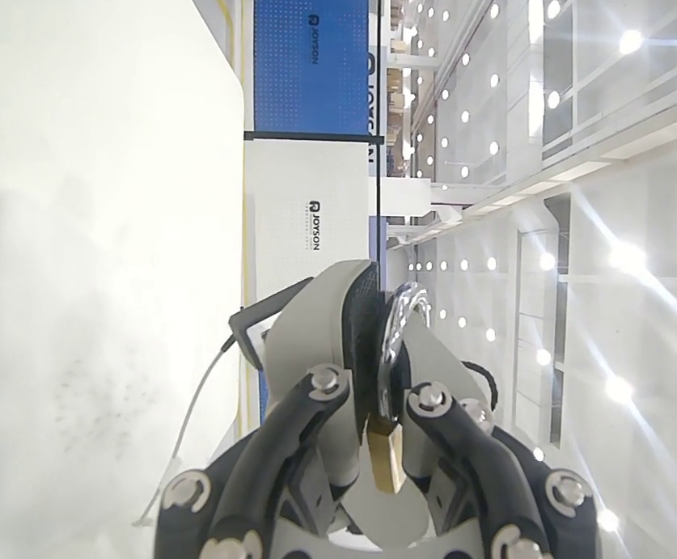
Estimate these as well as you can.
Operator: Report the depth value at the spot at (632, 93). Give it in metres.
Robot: The spot at (632, 93) sits about 5.407 metres away.
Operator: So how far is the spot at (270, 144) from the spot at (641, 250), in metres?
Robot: About 6.101 metres apart.
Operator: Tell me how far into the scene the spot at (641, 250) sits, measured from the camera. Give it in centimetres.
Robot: It's about 578.4 centimetres away.
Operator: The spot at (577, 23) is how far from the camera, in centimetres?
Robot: About 623.2 centimetres.
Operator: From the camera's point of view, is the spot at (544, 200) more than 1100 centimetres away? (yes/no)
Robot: no
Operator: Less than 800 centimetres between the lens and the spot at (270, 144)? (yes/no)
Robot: yes
